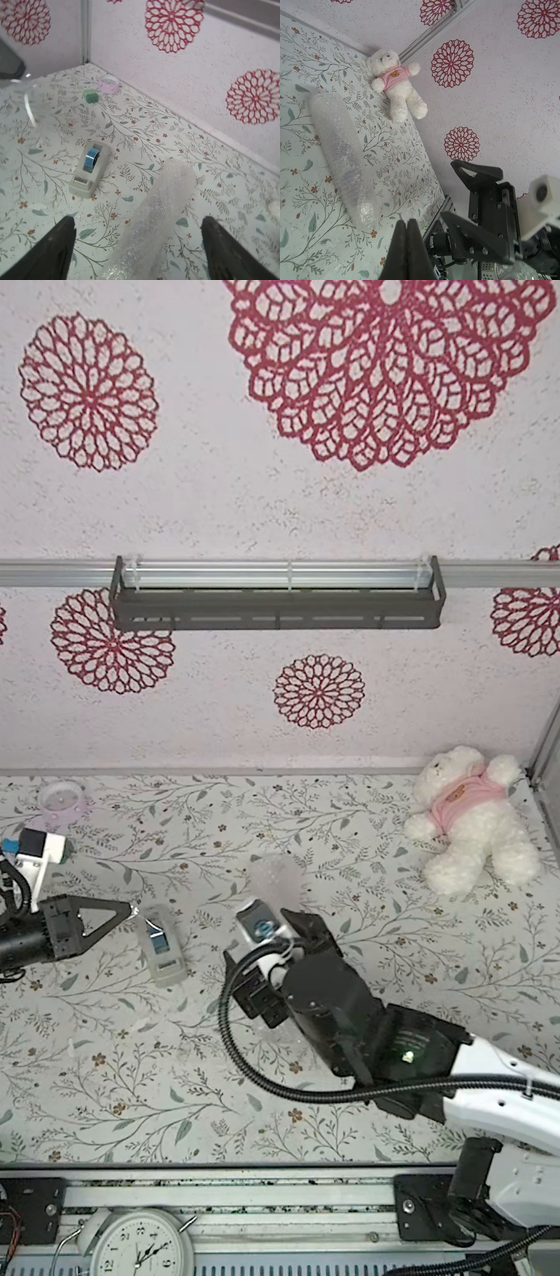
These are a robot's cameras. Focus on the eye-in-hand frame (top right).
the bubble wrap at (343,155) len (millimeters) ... 298
